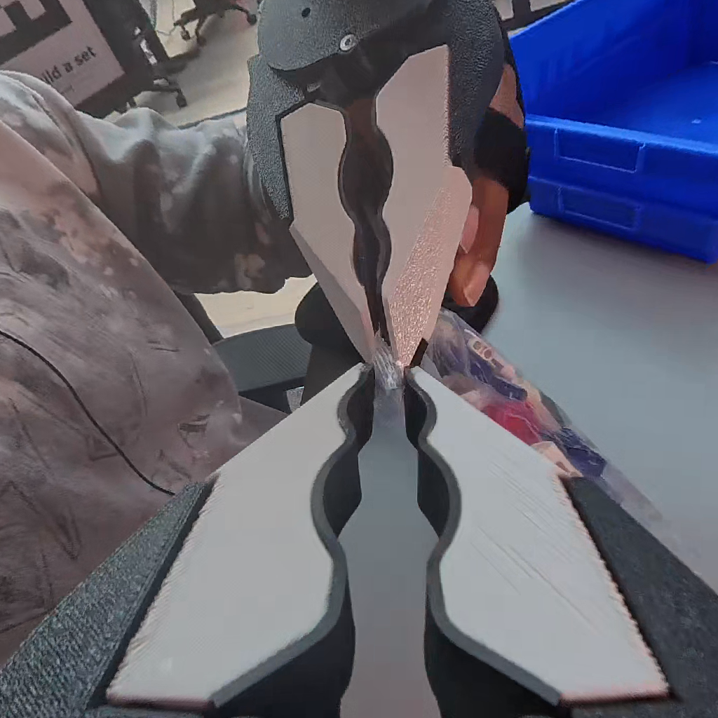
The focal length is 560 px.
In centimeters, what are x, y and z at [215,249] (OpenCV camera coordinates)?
(-10.7, -7.8, 45.7)

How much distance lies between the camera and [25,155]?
360 mm

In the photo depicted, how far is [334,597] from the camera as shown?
7.2 cm

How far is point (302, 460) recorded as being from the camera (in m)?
0.099

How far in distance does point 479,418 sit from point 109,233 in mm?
338

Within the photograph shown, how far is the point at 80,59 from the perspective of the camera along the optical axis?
28.16 inches

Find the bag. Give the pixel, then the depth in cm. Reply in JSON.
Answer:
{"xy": [508, 402], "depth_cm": 21.0}

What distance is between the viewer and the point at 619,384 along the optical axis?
0.395 meters

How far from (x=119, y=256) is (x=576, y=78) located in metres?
0.450

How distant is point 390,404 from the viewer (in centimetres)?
45.3

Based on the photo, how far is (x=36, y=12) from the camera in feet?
2.214

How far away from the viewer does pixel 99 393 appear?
1.063 feet

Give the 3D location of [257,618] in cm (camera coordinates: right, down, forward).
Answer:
(-1.3, 3.4, 6.9)
